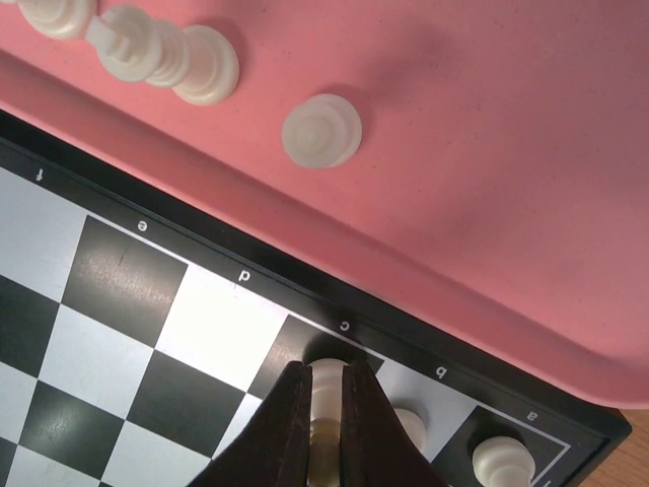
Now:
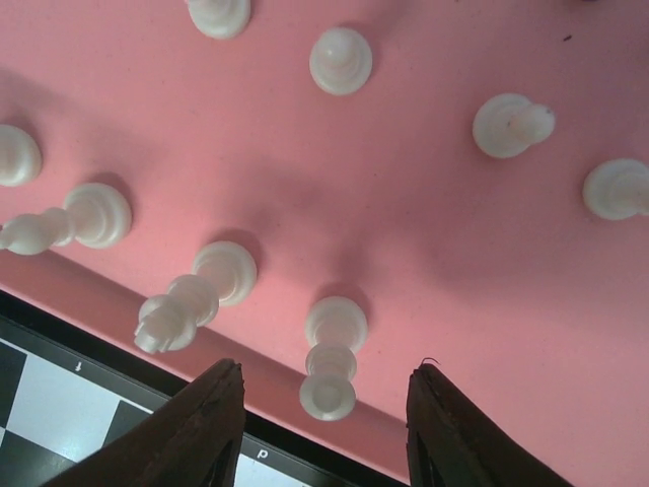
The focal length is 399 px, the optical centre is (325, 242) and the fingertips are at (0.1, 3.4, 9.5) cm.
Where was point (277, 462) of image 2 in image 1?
[259, 285]
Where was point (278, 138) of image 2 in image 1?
out of view
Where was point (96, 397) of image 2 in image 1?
[71, 215]
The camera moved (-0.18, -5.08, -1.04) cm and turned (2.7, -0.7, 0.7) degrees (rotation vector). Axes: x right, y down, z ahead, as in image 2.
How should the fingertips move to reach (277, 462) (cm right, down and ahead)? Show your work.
In image 1: (259, 285)
Lens distortion: small
With the camera's turn undone = (259, 285) rotated by (-2.7, 0.7, -0.7) degrees = (264, 305)
Shift in y = 305 − 462 = -157 px
Pixels from centre = 305 − 242 = 63 px
Depth = (focal length × move down − pixels from centre × move ahead) ÷ shift = (399 × (-5.08) − 63 × (-1.04)) ÷ (-157) = (-2026.92 − (-65.52)) ÷ (-157) = -1961.4 ÷ (-157) = 12.5 cm
Right of the camera = (x − centre x) × depth ÷ focal length = (277 − 325) × 12.5 ÷ 399 = -1.5 cm
Down from the camera = (y − centre y) × depth ÷ focal length = (462 − 242) × 12.5 ÷ 399 = 6.9 cm
From the fingertips = (right, down, depth) − fingertips = (-1.5, 6.9, 12.5) − (0.1, 3.4, 9.5) = (-1.6, 3.5, 3.0) cm
Between the fingers? no
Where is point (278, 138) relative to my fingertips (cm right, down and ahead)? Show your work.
In image 1: out of view, so can't triangulate
Estimated depth ≈ 11.1 cm
Right of the camera = (x − centre x) × depth ÷ focal length = (278 − 325) × 11.1 ÷ 399 = -1.3 cm
Down from the camera = (y − centre y) × depth ÷ focal length = (138 − 242) × 11.1 ÷ 399 = -2.9 cm
From the fingertips = (right, down, depth) − fingertips = (-1.3, -2.9, 11.1) − (0.1, 3.4, 9.5) = (-1.4, -6.3, 1.6) cm
Between the fingers? no
